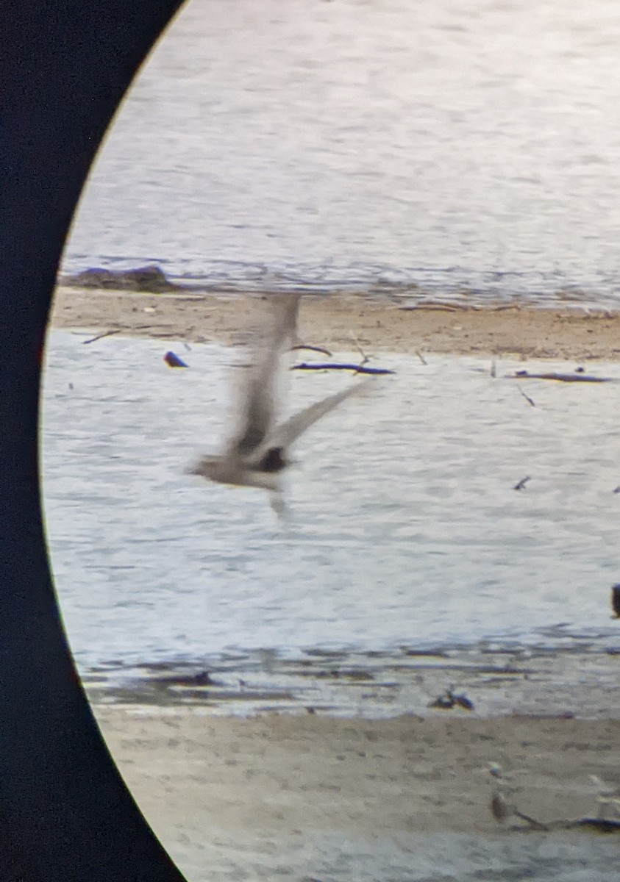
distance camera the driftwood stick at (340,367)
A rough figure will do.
3.5 meters

